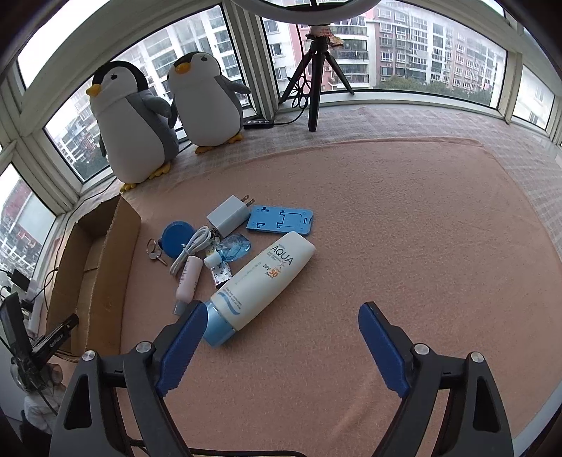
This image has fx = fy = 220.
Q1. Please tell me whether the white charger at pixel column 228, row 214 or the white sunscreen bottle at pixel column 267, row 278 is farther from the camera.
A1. white charger

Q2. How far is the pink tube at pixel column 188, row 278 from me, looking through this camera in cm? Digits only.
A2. 22.6

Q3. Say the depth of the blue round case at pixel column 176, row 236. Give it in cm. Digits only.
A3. 25.6

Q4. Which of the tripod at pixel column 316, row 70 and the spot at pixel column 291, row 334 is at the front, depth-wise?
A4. spot at pixel column 291, row 334

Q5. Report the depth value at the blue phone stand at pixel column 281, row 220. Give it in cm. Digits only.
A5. 26.1

